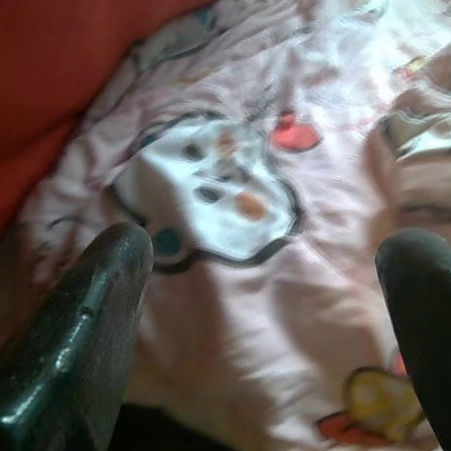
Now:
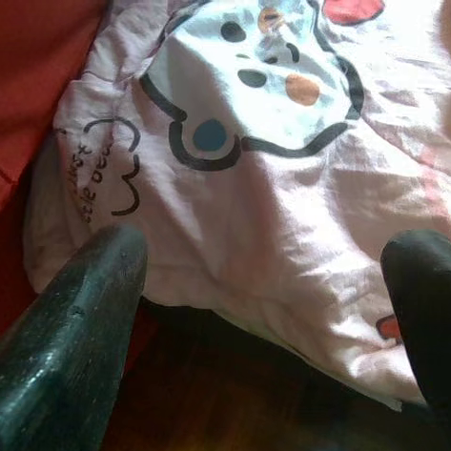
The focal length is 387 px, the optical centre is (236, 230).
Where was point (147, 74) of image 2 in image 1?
[114, 183]
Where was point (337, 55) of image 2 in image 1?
[281, 178]
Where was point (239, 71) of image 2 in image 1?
[196, 188]
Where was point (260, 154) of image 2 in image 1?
[210, 264]
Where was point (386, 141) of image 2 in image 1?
[321, 256]
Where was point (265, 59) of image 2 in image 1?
[219, 178]
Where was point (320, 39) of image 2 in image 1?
[268, 163]
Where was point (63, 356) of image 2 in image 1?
on the gripper
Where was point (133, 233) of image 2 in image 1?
on the gripper
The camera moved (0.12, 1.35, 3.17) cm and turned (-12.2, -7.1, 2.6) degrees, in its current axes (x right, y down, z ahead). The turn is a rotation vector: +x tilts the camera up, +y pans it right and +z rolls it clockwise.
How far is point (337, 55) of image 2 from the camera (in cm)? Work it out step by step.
In image 1: (281, 178)
Lens distortion: small
Without the rotation = (281, 178) rotated by (12.2, 7.1, -2.6) degrees = (330, 85)
Parallax in y = 85 - 55 = 30 px
Pixels from centre = 85 - 230 = -145 px
Depth = (focal length * move down - pixels from centre * move ahead) / parallax = (387 * 1.35 - (-145) * 3.17) / 30 = (522.45 - (-459.65)) / 30 = 982.1 / 30 = 32.7 cm
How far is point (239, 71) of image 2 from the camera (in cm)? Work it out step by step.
In image 1: (196, 188)
Lens distortion: small
Without the rotation = (196, 188) rotated by (12.2, 7.1, -2.6) degrees = (240, 103)
Parallax in y = 103 - 71 = 32 px
Pixels from centre = 103 - 230 = -127 px
Depth = (focal length * move down - pixels from centre * move ahead) / parallax = (387 * 1.35 - (-127) * 3.17) / 32 = (522.45 - (-402.59)) / 32 = 925.04 / 32 = 28.9 cm
